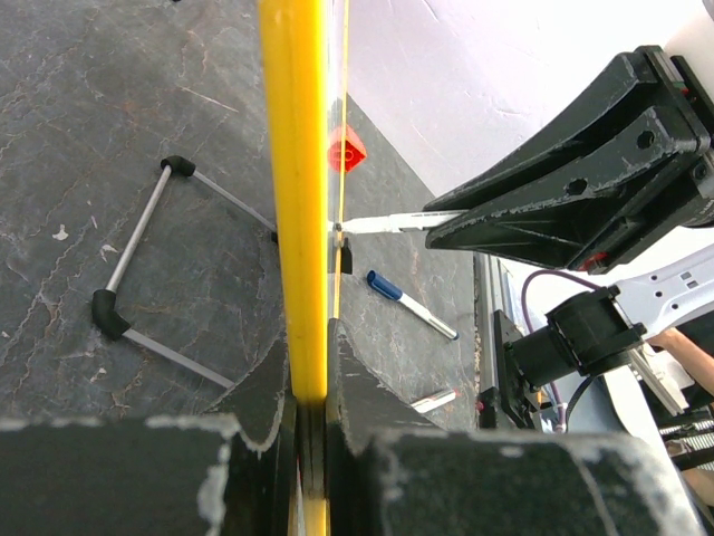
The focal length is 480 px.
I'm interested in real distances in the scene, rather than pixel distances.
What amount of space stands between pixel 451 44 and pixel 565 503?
0.786 meters

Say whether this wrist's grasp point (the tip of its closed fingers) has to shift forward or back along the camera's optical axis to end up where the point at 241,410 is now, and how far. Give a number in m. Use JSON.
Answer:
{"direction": "back", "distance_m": 0.069}

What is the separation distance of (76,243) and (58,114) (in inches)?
3.67

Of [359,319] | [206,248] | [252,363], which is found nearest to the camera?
[252,363]

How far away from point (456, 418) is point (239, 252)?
0.836ft

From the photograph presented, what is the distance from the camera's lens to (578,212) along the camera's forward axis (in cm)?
25.7

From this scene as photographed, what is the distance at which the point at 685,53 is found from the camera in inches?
8.57

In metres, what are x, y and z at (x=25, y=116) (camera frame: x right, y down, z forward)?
(-0.185, -0.084, 0.254)

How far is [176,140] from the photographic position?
1.148 feet

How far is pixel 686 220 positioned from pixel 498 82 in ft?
1.895

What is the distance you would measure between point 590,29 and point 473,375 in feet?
1.686

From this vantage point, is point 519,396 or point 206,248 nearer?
point 206,248

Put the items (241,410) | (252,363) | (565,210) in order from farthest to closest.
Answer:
1. (252,363)
2. (565,210)
3. (241,410)

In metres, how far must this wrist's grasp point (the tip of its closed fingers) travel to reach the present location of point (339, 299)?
0.250

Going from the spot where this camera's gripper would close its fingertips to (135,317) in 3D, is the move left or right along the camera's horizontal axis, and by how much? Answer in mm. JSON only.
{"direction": "left", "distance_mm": 101}

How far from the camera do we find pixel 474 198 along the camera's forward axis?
26.4cm

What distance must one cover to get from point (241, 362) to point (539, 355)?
1.382 feet

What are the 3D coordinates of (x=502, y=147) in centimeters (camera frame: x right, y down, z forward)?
(23.0, -19.2, 79.1)

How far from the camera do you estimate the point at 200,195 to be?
33.7cm

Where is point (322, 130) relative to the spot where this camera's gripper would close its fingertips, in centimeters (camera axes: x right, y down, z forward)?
(1.0, -3.5, -9.2)

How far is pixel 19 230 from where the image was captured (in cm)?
21.7

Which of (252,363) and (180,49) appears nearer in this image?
(252,363)

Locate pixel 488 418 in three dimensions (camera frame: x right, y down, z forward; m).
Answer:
(0.134, 0.155, 0.507)

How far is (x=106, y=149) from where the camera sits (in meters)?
0.289

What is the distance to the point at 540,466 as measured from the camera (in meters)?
0.034

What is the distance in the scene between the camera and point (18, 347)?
18.9cm

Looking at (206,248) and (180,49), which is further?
(180,49)
